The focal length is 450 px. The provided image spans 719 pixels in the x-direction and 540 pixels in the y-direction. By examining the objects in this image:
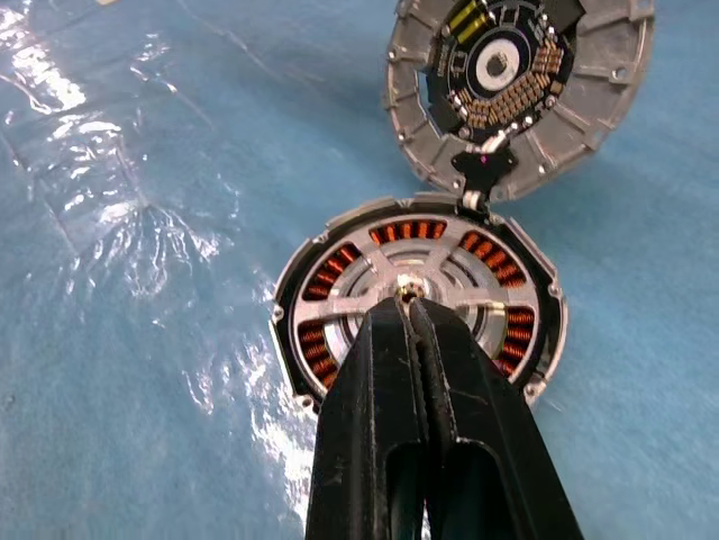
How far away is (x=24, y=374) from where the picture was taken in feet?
0.615

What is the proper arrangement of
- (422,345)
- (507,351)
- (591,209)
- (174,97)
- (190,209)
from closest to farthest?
(422,345), (507,351), (591,209), (190,209), (174,97)

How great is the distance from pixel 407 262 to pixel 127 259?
15.1 cm

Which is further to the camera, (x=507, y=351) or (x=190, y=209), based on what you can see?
(x=190, y=209)

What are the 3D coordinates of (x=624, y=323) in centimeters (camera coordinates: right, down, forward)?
(9.5, 1.8, 15.5)

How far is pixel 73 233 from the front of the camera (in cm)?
23.8

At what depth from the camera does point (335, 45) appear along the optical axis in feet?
1.004

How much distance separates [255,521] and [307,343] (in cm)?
6.1

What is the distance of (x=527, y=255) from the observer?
0.136m

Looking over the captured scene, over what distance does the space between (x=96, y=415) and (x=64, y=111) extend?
258 millimetres

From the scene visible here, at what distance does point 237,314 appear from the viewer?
0.187 metres

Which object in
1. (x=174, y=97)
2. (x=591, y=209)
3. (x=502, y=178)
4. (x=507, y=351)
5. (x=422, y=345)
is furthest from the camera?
(x=174, y=97)

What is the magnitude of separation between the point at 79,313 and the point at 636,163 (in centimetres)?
26.0

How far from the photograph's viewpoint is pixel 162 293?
201 mm

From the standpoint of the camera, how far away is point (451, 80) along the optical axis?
0.159m

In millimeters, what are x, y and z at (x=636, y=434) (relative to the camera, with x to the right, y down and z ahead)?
(87, 50, 135)

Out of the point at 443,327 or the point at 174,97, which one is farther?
the point at 174,97

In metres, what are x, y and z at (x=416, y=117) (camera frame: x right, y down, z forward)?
(0.023, -0.057, 0.164)

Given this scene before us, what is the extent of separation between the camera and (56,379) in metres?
0.182

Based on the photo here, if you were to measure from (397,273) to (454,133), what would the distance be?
0.202 ft

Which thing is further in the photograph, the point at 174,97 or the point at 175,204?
the point at 174,97

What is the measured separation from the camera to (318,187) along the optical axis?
22.4 centimetres

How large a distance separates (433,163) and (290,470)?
11.9 cm
